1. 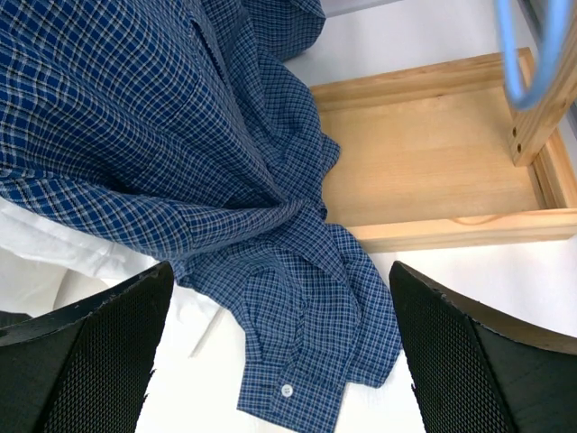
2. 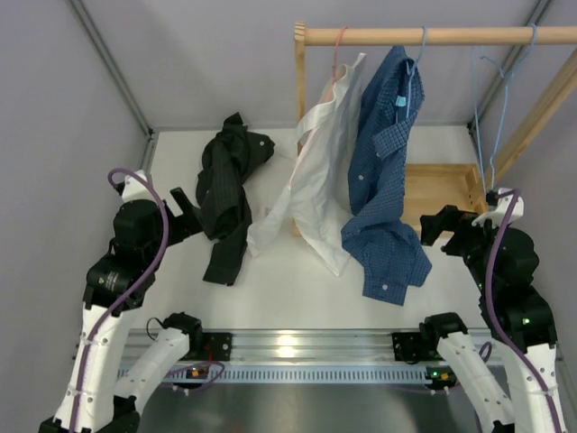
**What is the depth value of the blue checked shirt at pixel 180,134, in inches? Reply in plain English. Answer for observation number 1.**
I'd say 9.8 inches.

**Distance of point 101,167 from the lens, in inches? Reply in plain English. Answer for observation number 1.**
I'd estimate 7.9 inches.

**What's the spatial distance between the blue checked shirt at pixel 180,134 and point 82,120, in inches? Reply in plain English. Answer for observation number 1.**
It's about 3.3 inches.

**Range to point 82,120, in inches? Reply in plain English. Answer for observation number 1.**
Estimated at 6.7 inches.

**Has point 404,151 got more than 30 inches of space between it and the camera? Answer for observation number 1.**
no

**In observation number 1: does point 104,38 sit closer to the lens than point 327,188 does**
yes

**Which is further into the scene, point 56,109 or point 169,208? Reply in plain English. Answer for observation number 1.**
Point 169,208, I'd say.

